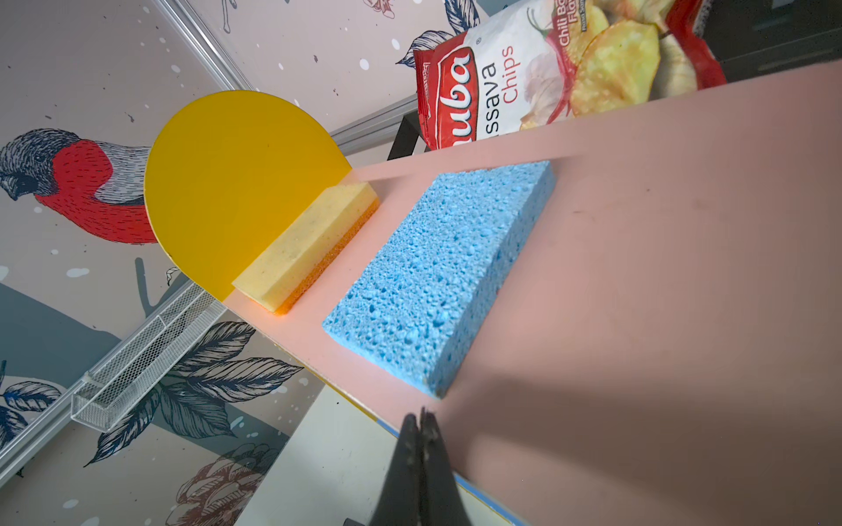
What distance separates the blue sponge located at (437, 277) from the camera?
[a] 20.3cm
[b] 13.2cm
b
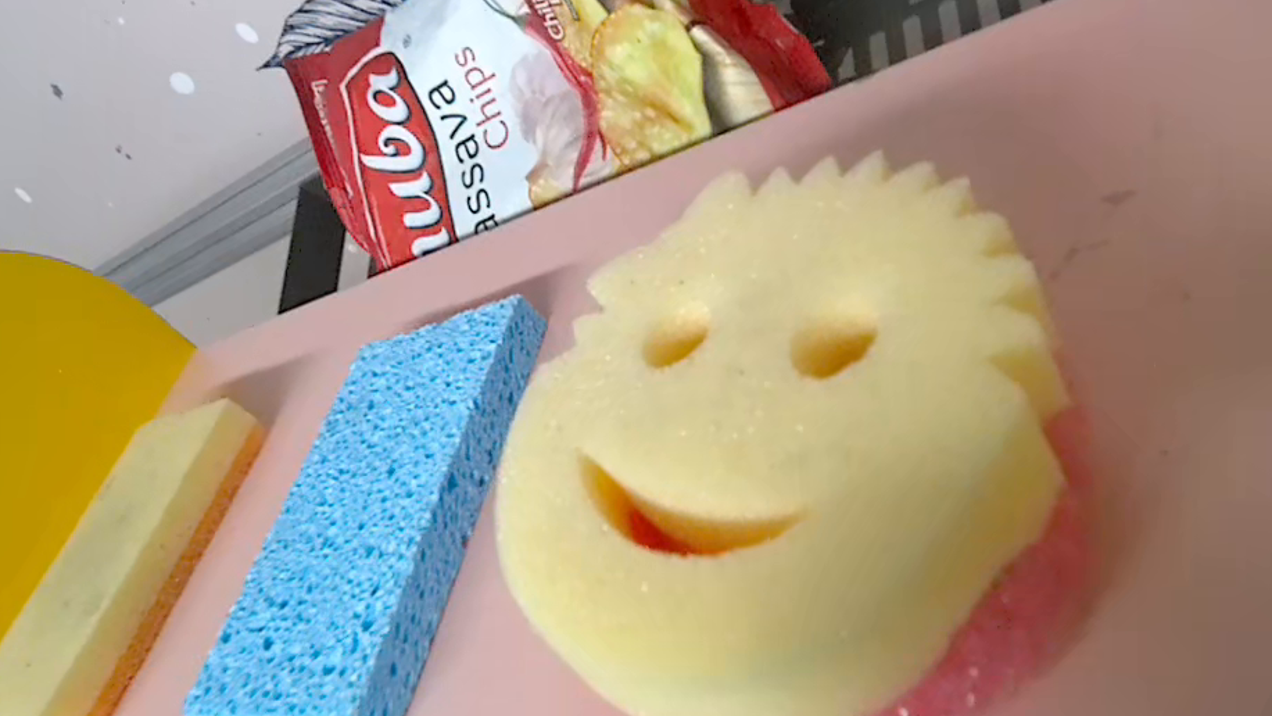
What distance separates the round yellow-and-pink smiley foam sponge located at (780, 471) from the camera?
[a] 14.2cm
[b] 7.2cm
a
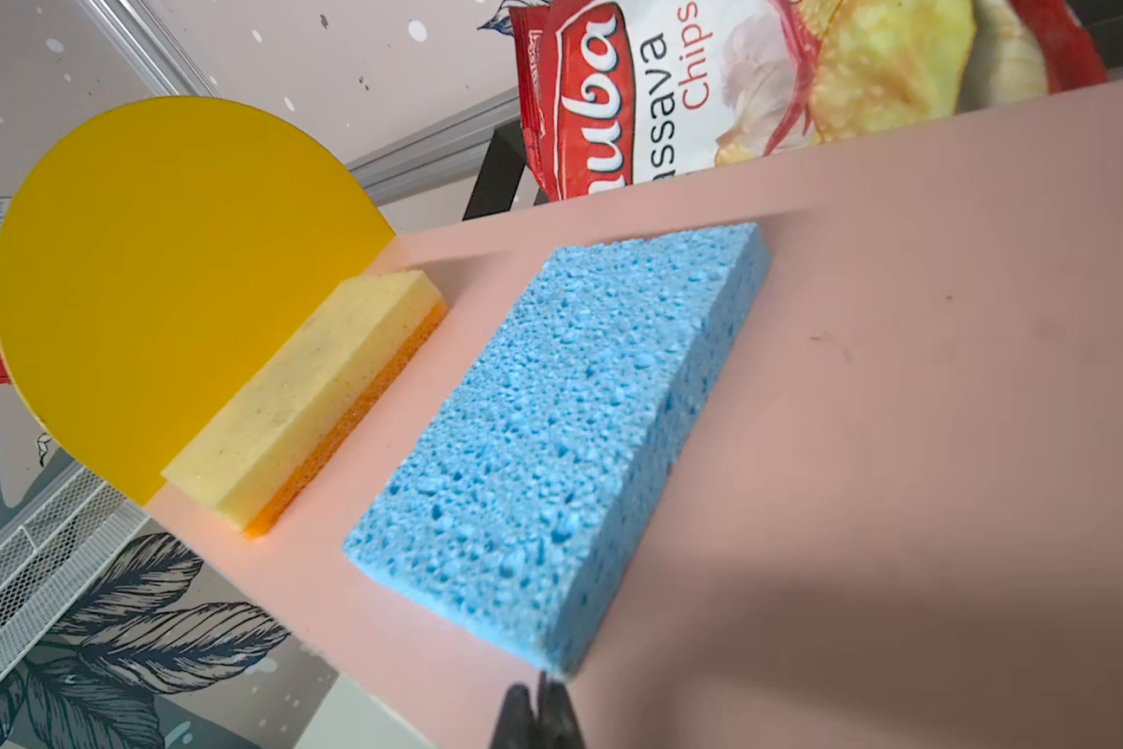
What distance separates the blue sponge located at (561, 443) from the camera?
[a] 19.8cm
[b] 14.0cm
b
